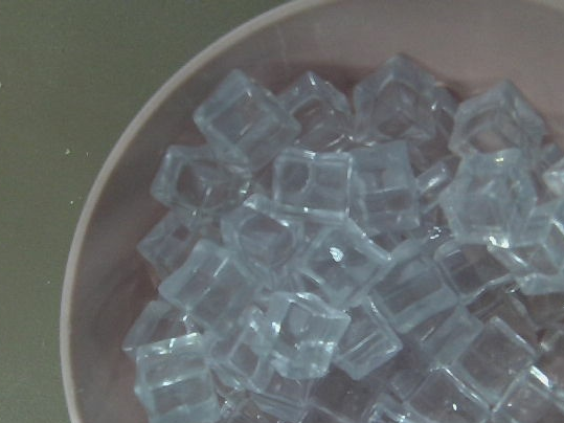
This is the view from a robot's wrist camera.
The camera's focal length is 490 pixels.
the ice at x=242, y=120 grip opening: 27 millimetres
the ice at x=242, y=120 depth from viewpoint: 151 millimetres
